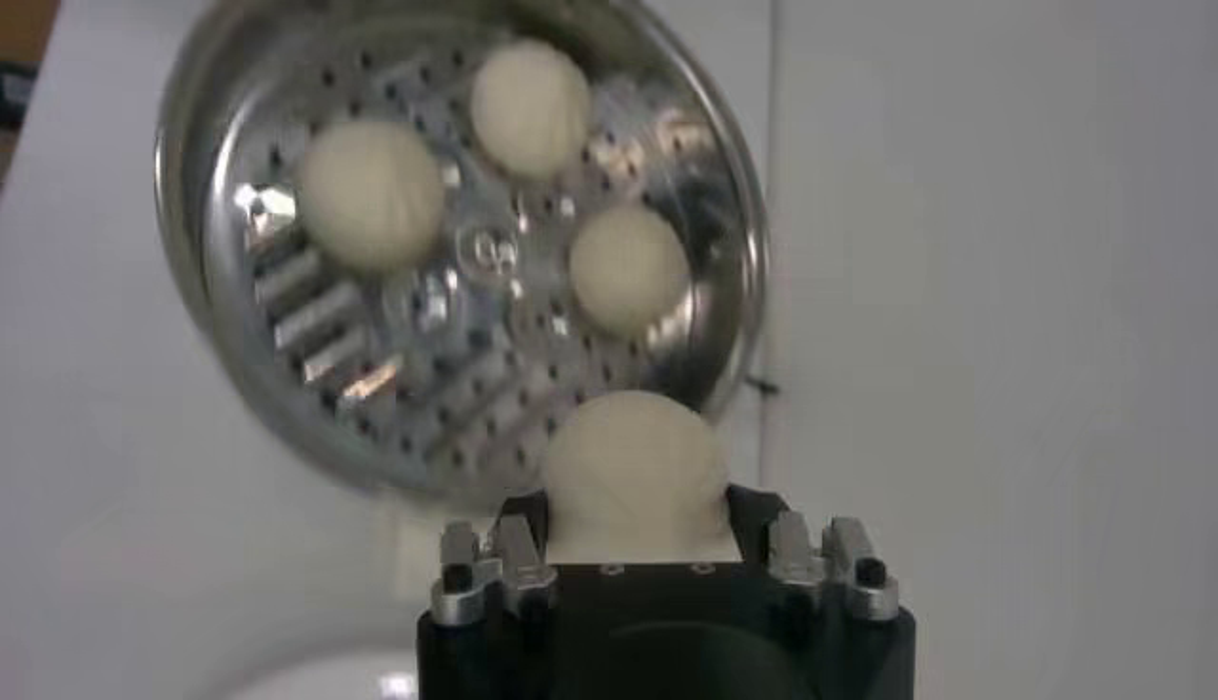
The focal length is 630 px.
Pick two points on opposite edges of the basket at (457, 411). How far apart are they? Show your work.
Physical size ≈ 28.4 cm
Opposite edges: (166, 253), (767, 253)
Size in the image = 767 - 166 = 601 px
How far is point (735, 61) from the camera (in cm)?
66.1
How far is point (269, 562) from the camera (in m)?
0.420
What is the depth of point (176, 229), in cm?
24.6
